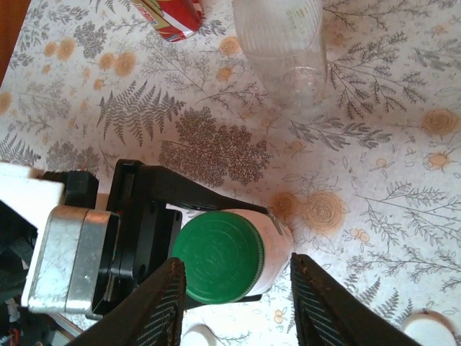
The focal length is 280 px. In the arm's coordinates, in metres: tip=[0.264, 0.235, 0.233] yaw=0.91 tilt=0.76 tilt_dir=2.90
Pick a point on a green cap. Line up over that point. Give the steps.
Green cap: at (218, 256)
Where the gripper would land: (255, 263)
Offset right in the image ≈ -0.015 m
Offset up in the image ≈ 0.003 m
Image right, in the arm's axes = (cos(yaw), sin(yaw)) = (cos(0.91), sin(0.91)) = (0.614, 0.790)
Image up, in the arm's axes = (-sin(yaw), cos(yaw)) = (-0.790, 0.614)
Move = offset right · image right + offset up · image up = -0.015 · (0.614, 0.790) + 0.003 · (-0.790, 0.614) = (-0.012, -0.010) m
New position = tip + move = (0.264, 0.235) + (-0.012, -0.010) = (0.252, 0.225) m
Length of the move = √((-0.012)² + (-0.010)²) = 0.016 m
Lined up before the move (within 0.02 m)? 0.016 < 0.02, so yes
